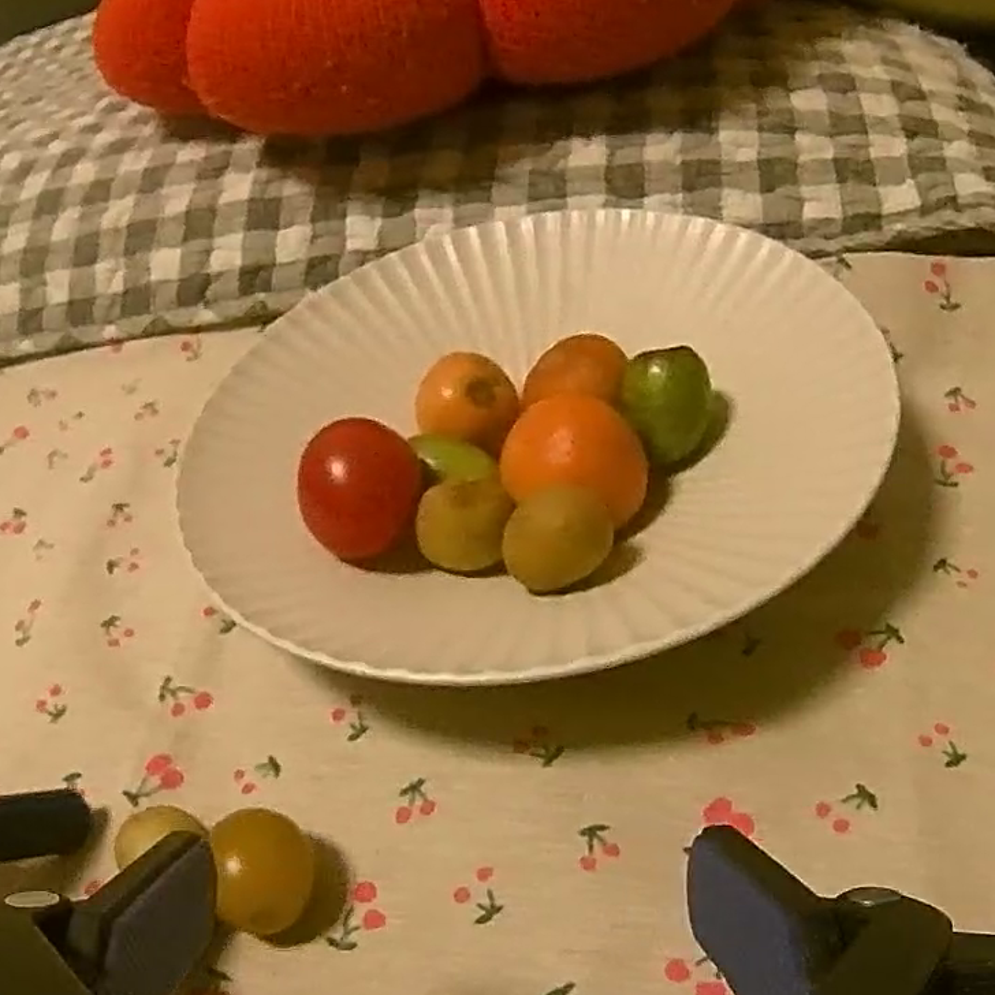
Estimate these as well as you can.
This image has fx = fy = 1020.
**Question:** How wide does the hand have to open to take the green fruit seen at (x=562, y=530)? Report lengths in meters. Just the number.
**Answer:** 0.029

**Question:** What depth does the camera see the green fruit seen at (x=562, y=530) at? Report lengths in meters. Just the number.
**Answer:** 0.254

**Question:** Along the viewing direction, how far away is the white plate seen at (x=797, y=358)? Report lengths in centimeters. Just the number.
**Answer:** 28.9

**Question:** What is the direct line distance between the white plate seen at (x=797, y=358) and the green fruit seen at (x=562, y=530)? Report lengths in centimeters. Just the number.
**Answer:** 10.0

